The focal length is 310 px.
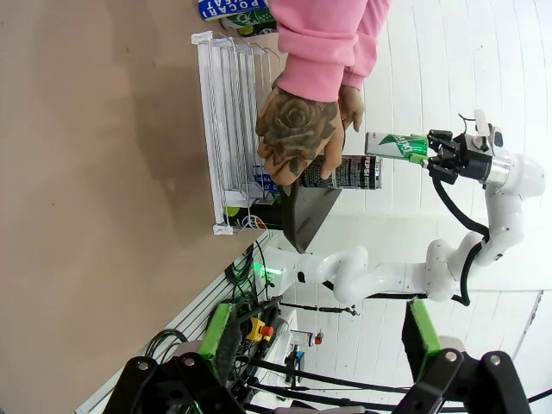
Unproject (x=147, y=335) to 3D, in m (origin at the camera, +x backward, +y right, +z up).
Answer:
(-0.429, -0.195, -0.193)

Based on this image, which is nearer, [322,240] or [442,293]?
[442,293]

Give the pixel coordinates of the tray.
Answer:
[306,216]

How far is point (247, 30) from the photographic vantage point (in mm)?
616

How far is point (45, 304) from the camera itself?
0.269m

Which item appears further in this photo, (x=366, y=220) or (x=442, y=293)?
(x=366, y=220)

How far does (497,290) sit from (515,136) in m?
1.122

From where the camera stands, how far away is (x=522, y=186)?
52.6 centimetres

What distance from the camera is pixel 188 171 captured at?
20.22 inches

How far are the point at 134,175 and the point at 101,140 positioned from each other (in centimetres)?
7.4

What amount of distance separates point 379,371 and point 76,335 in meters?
2.684

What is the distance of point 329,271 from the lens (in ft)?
3.566

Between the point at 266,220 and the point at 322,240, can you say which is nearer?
the point at 266,220

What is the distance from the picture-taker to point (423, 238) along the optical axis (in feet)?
6.257

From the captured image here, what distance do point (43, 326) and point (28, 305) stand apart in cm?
3.2

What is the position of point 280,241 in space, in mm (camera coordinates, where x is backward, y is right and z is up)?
(-1333, 29, -136)

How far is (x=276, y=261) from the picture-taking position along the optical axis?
1149 millimetres

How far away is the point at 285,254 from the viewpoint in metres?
1.158
